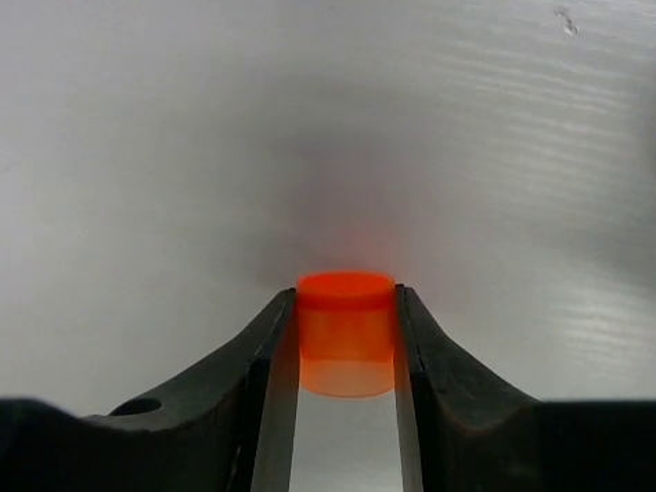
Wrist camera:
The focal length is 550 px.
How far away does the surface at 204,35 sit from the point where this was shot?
roughly 14.8 centimetres
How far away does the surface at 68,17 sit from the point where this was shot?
roughly 15.2 centimetres
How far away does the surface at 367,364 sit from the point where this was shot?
roughly 14.1 centimetres
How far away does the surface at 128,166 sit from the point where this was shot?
roughly 16.5 centimetres
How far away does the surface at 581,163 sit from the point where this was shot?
roughly 14.4 centimetres
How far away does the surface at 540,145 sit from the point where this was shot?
roughly 14.4 centimetres
